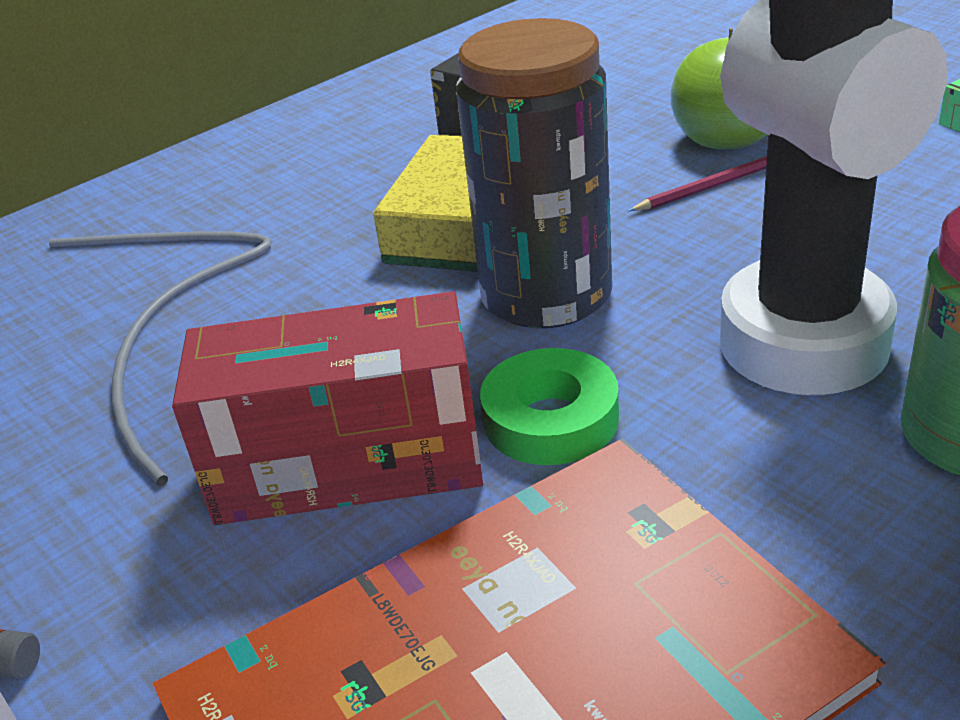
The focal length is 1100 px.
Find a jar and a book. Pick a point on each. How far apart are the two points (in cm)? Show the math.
Jar: at (537, 169), depth ≈ 54.9 cm
Book: at (549, 623), depth ≈ 43.6 cm
Offset across the image ≈ 20.0 cm
Depth offset = 54.9 − 43.6 = 11.3 cm
Total distance = √(offset across the image² + depth offset²) = √(20.0² + 11.3²) = 23.0 cm
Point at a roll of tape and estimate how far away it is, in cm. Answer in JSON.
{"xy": [550, 428], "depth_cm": 52.0}
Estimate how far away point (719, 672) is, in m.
0.410
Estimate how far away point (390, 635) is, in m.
0.439
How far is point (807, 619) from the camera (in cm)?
42.5
